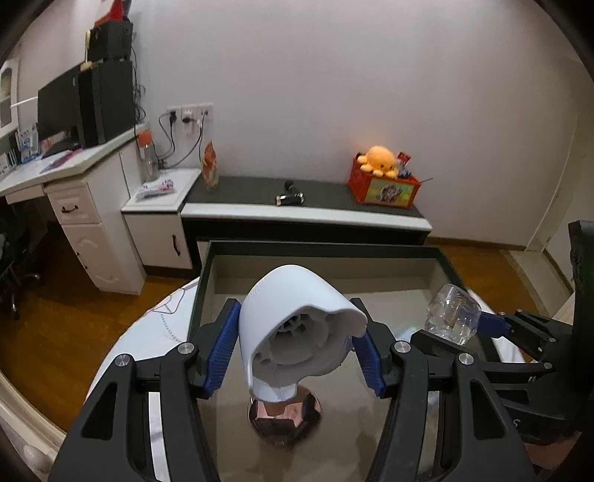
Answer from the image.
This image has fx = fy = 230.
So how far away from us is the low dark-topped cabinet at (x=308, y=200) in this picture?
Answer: The camera is separated from the low dark-topped cabinet at (x=308, y=200) by 40.4 inches.
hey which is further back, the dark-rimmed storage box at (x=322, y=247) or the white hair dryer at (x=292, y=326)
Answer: In this photo, of the dark-rimmed storage box at (x=322, y=247) and the white hair dryer at (x=292, y=326), the more distant one is the dark-rimmed storage box.
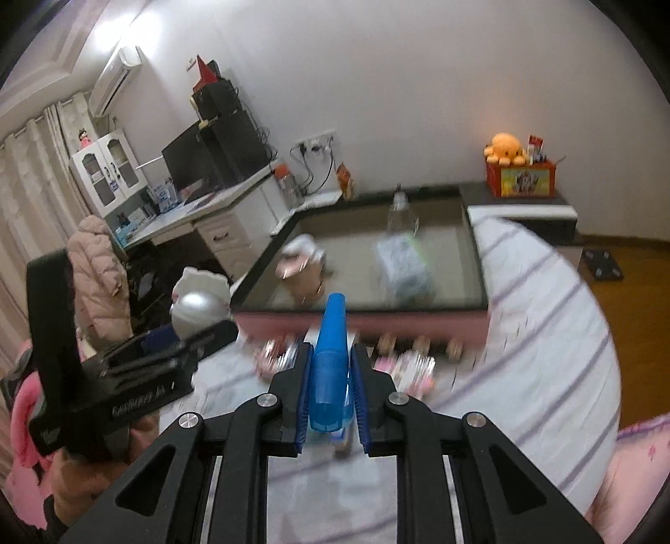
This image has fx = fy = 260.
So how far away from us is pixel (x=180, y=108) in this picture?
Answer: The camera is separated from pixel (x=180, y=108) by 49.4 inches.
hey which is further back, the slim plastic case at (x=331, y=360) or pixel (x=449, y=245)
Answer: In this photo, of the slim plastic case at (x=331, y=360) and pixel (x=449, y=245), the more distant one is pixel (x=449, y=245).
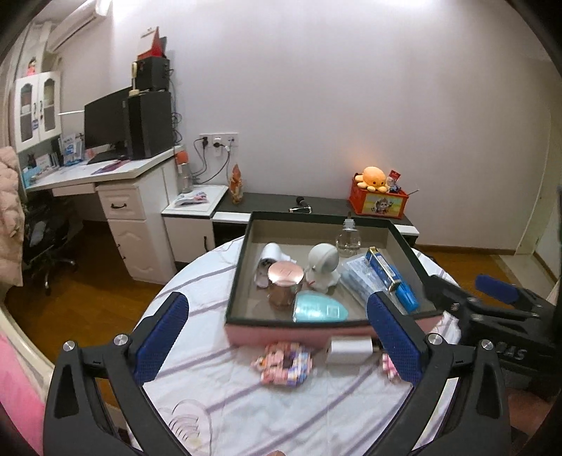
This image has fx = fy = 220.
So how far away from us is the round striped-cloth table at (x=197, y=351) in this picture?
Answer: The camera is separated from the round striped-cloth table at (x=197, y=351) by 8.6 inches.
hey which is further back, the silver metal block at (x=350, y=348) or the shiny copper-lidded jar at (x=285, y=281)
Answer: In this photo, of the silver metal block at (x=350, y=348) and the shiny copper-lidded jar at (x=285, y=281), the more distant one is the shiny copper-lidded jar.
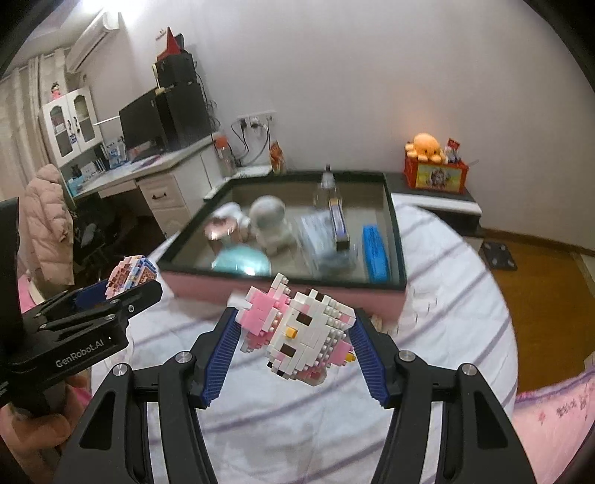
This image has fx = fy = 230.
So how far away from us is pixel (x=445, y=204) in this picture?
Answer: The camera is separated from pixel (x=445, y=204) by 35.0 inches.
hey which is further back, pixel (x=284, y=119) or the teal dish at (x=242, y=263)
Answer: In this photo, of pixel (x=284, y=119) and the teal dish at (x=242, y=263), the more distant one is pixel (x=284, y=119).
